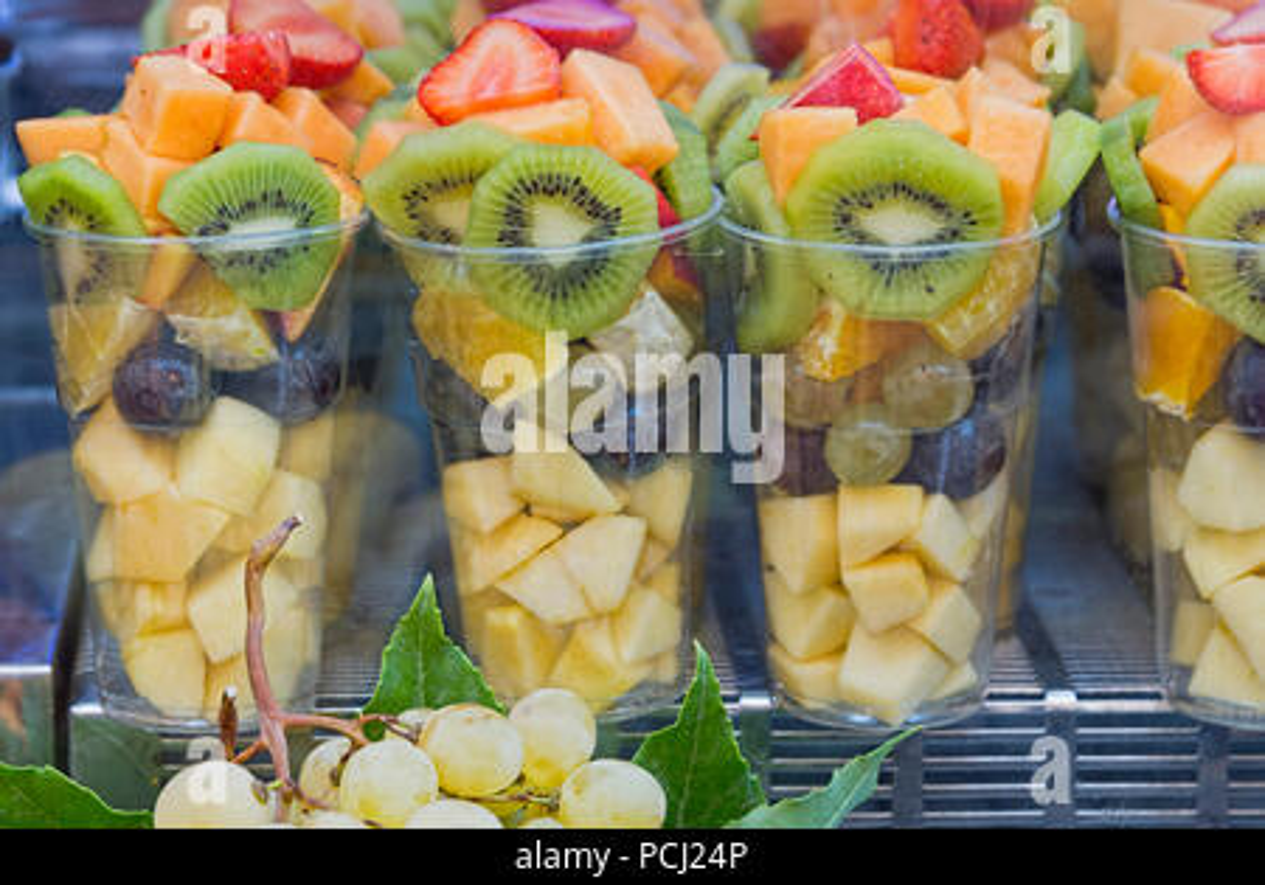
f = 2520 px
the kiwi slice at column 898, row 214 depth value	641 millimeters
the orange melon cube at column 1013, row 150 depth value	637 millimeters
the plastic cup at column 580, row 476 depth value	652 millimeters
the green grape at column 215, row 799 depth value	490 millimeters
